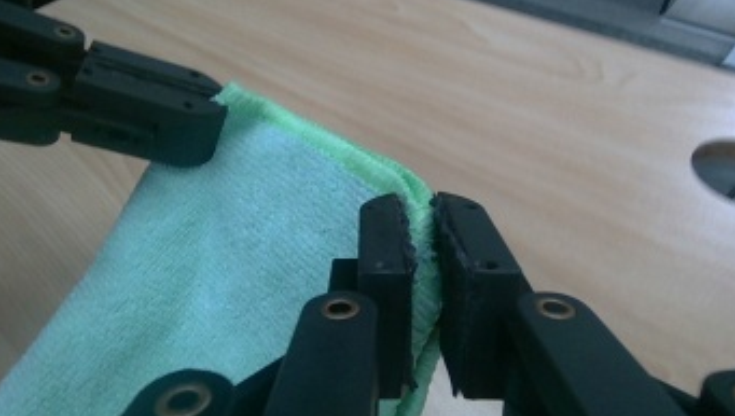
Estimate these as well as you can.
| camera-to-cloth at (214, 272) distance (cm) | 10.7 |
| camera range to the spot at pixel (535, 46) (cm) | 32.6 |
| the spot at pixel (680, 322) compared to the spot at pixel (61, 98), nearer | spot at pixel (61, 98) |
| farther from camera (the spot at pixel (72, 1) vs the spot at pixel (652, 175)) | spot at pixel (72, 1) |
